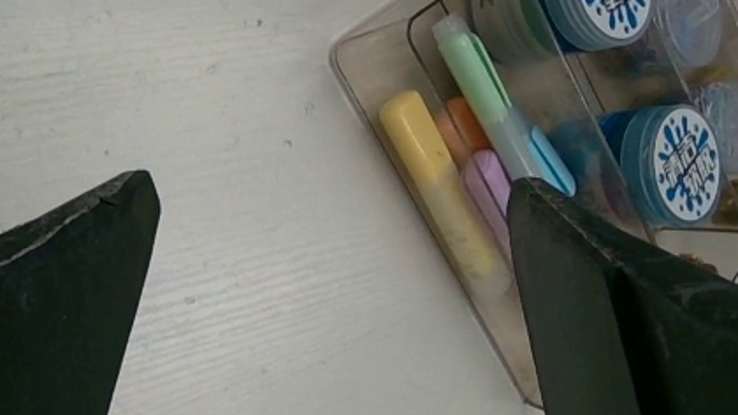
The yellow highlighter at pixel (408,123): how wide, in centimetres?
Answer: About 2.1 cm across.
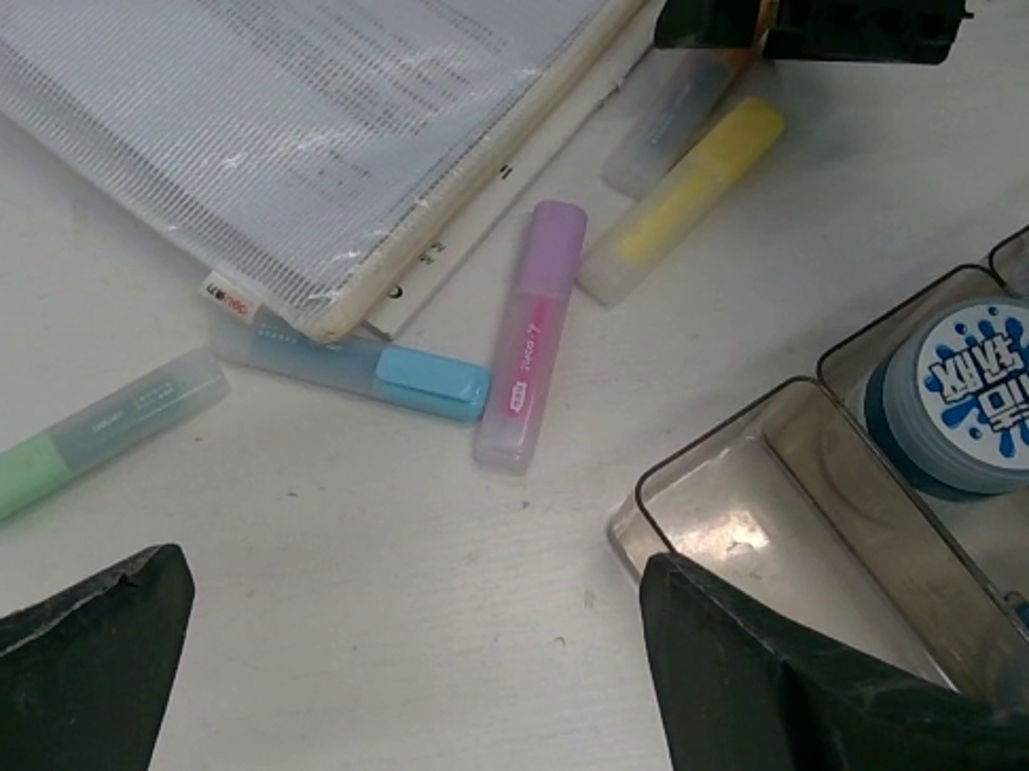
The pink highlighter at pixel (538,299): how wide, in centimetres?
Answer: About 2.5 cm across.
